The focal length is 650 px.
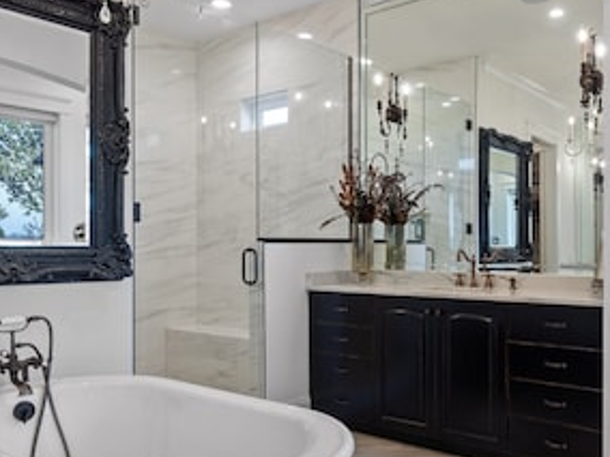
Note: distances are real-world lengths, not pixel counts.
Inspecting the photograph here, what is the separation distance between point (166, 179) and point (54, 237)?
8.14ft

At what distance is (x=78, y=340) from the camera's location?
302 centimetres

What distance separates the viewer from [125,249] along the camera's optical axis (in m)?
3.17

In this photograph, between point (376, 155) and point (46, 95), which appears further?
point (376, 155)

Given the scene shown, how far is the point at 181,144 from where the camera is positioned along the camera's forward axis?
5.54 m

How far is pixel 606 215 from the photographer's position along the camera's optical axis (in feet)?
8.88

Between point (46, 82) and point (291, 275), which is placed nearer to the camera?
point (46, 82)

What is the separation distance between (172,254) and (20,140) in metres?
2.55

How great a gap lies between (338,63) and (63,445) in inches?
122

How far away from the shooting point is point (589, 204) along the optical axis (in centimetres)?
347

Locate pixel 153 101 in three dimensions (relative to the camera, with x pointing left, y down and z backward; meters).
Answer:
(1.19, -1.00, -5.38)

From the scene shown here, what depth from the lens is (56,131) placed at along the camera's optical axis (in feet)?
9.98

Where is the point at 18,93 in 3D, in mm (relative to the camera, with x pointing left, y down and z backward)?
(1224, -577, -2947)

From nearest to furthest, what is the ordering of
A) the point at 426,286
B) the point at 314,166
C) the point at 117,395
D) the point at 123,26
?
the point at 117,395 → the point at 123,26 → the point at 426,286 → the point at 314,166

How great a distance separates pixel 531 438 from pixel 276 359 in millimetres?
1696

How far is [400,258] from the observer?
4.32 metres

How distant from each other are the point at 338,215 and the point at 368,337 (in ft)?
3.36

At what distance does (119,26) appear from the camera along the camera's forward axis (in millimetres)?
3211

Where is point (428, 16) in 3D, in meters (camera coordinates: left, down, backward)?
(-0.82, -1.38, -4.25)

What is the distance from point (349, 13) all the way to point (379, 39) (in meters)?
0.29

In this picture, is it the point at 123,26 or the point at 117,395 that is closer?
the point at 117,395

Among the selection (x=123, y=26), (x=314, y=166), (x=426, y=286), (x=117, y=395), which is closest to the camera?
(x=117, y=395)

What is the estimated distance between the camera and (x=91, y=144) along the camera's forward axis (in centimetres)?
309
